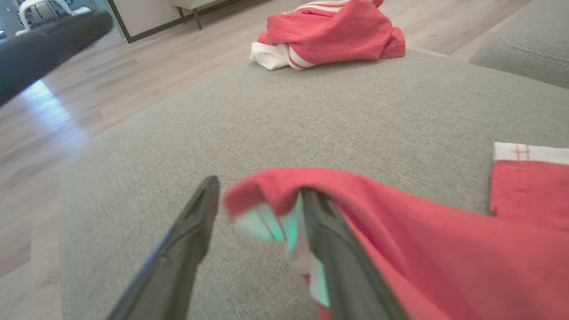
Actual length of the garment at pixel (332, 31), please. Measure in centimetres. Use a full sentence.

Measured along its longest side, the garment at pixel (332, 31) is about 17.9 cm.

Let me know the depth of the garment at pixel (332, 31). Measure in centimetres. Use a full sentence.

The garment at pixel (332, 31) sits 30.7 cm from the camera.

